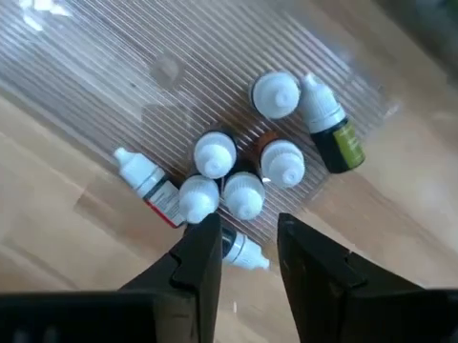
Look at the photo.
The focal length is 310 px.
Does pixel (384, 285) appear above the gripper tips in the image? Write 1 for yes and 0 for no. 0
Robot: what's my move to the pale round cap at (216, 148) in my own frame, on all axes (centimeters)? left 1.2, then up 2.2, then forward 2.3
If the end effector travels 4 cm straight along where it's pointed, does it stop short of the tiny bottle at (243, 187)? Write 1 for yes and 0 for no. 0
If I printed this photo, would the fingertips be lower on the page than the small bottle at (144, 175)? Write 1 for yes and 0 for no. 1
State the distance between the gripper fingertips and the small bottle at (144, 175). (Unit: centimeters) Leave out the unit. 6.5
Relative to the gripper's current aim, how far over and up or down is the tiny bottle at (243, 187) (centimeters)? left 0.0, then up 0.3
